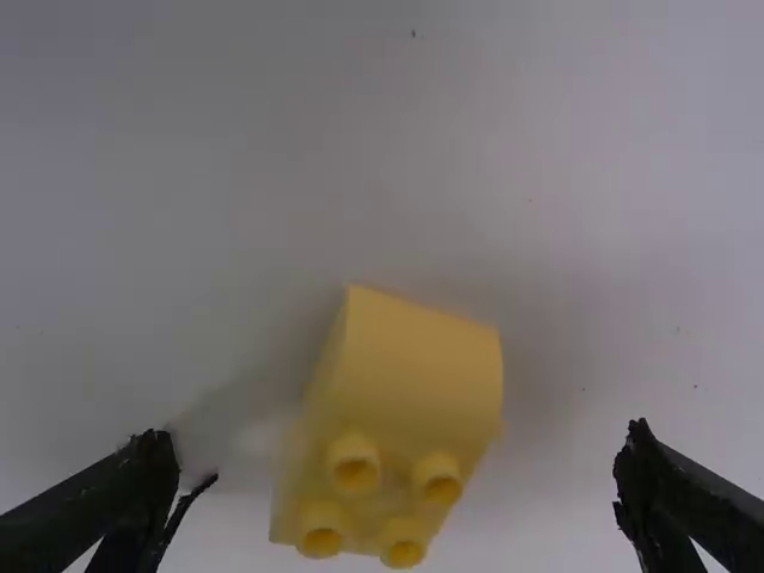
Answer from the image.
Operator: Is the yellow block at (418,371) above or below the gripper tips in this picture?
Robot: In the picture, the yellow block at (418,371) is above the gripper tips.
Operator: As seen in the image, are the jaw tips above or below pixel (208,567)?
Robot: In the image, the jaw tips are above pixel (208,567).
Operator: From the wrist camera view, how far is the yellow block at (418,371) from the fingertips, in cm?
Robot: About 2.7 centimeters straight-line.
